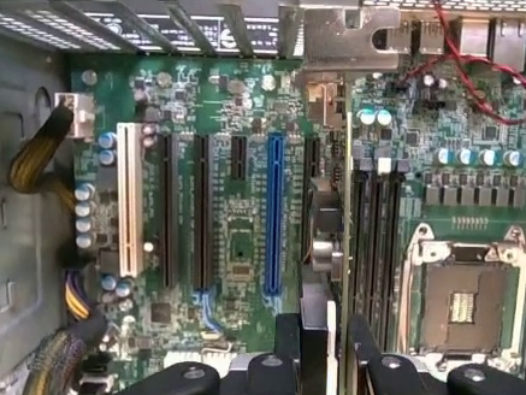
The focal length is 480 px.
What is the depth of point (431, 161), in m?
0.273
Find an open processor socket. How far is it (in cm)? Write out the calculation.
Position in the image: (467, 301)
Edge pixels: (401, 297), (524, 304)
Span in the image = √((524 - 401)² + (304 - 297)²) = 123 px
Physical span ≈ 7.6 cm
Distance from the camera = focal length × physical span / span in the image = 480 × 7.6 / 123 = 29.7 cm
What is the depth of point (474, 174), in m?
0.274
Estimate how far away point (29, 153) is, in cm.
20.2
